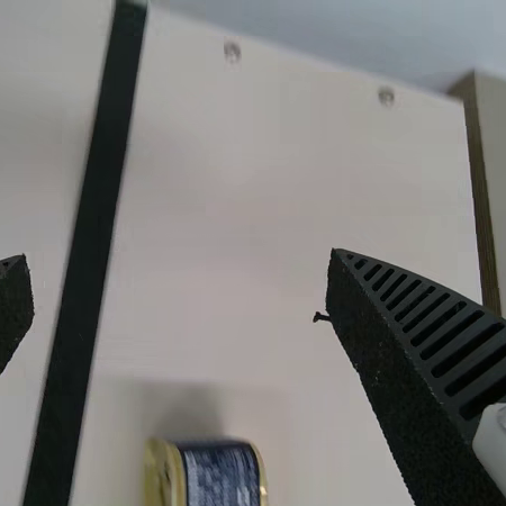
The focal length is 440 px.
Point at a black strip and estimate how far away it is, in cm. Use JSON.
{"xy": [50, 482], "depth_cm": 22.5}
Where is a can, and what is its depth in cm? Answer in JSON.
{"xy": [207, 491], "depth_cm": 19.9}
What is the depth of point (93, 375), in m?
0.24
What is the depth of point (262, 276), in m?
0.29
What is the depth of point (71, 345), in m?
0.24
